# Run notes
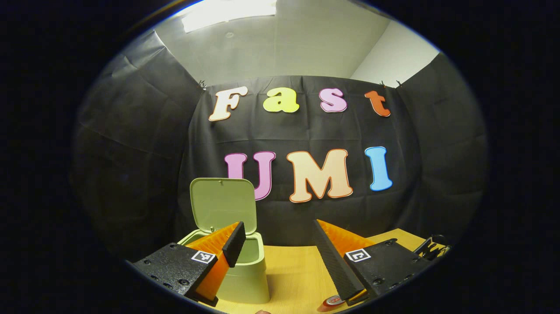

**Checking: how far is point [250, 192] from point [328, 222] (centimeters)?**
53.2 cm.

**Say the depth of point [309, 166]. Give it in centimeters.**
72.4 cm.

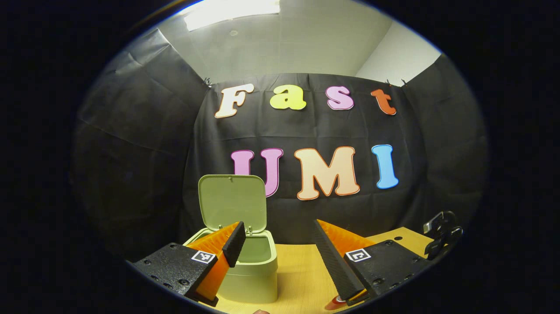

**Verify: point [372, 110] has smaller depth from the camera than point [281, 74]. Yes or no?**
Yes.

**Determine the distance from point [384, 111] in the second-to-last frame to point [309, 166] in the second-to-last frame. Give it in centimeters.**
73.5 cm.

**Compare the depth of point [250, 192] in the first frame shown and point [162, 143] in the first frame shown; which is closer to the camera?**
Point [250, 192] in the first frame shown.

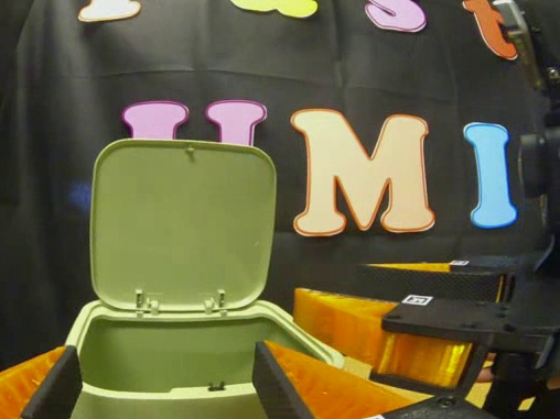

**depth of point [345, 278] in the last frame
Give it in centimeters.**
78.5 cm.

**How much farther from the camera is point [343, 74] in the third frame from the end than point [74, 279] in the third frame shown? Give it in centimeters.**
109.6 cm.

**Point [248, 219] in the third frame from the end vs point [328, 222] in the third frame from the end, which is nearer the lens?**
Point [248, 219] in the third frame from the end.

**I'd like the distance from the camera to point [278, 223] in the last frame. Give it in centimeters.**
75.6 cm.

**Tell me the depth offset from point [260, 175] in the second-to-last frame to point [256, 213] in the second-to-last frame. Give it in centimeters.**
-39.2 cm.

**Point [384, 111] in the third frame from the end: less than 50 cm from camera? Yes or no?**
No.

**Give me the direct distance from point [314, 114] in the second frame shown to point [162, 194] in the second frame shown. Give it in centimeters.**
102.0 cm.

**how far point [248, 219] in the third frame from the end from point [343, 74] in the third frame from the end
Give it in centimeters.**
268.3 cm.

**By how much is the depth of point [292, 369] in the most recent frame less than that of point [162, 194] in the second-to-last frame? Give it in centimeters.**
40.5 cm.

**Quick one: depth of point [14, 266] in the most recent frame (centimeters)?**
67.3 cm.

